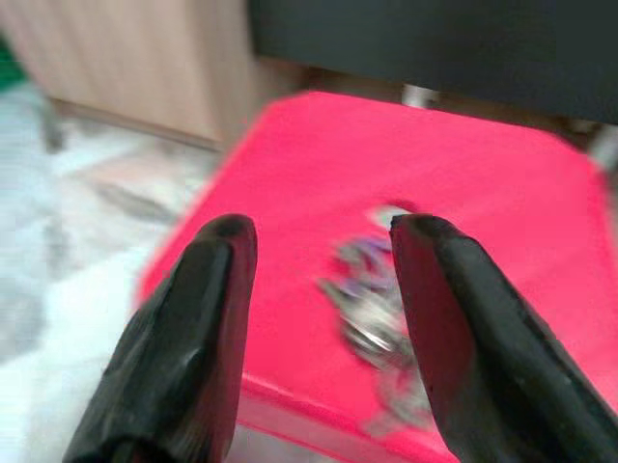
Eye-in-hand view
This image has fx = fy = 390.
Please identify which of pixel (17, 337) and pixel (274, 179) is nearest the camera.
Pixel (274, 179)

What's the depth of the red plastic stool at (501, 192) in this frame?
25.4 cm

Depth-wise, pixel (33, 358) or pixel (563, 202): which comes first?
Pixel (563, 202)

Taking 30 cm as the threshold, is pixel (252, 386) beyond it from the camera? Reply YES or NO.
NO

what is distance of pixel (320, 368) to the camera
18.2 cm

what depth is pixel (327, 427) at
17.6 cm

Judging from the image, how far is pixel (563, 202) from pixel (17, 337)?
81.0 cm

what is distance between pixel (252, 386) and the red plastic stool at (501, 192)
19.5 cm

